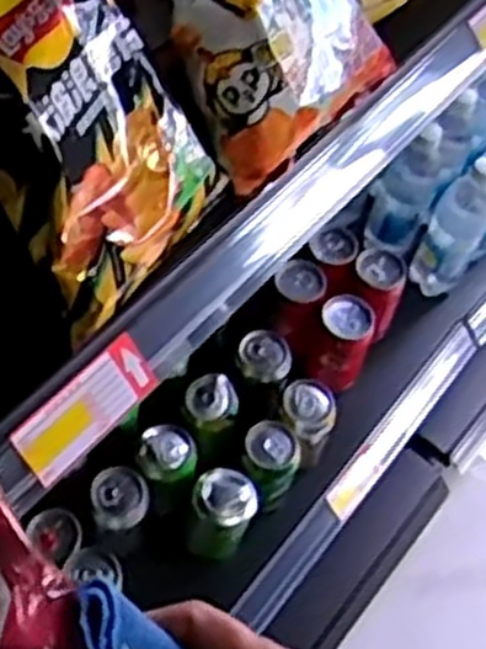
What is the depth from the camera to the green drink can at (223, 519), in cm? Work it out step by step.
Edges: (221, 467), (221, 560)
Actual size parallel to the image plane ~ 9.9 cm
Size in pixels = 560 - 467 = 93 px
Focal length ~ 990 px
Depth = focal length * actual size / size in pixels = 990 * 9.9 / 93 = 105.4 cm
